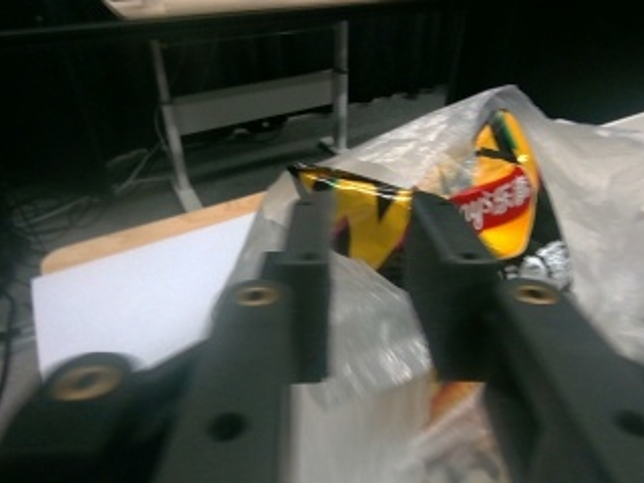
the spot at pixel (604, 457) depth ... 45 mm
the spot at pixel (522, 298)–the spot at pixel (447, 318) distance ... 14 mm
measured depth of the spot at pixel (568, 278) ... 211 mm
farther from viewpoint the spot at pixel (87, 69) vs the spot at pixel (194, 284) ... the spot at pixel (87, 69)
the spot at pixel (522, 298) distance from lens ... 74 mm
